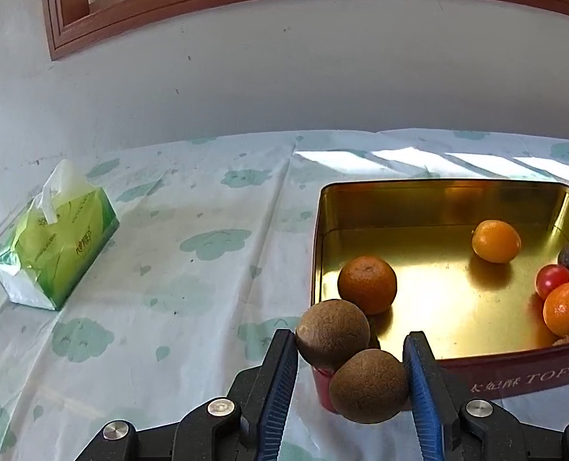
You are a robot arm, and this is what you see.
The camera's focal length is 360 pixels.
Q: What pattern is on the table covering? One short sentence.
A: It has scattered pale green cloud-like patches on a whitish background.
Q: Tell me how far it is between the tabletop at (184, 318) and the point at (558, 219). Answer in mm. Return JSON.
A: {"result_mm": 346}
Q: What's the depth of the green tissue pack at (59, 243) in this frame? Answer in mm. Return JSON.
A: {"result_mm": 296}
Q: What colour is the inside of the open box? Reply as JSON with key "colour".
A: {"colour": "gold"}
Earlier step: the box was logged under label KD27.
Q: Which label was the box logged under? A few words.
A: Label KD27
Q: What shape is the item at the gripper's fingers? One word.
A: Round
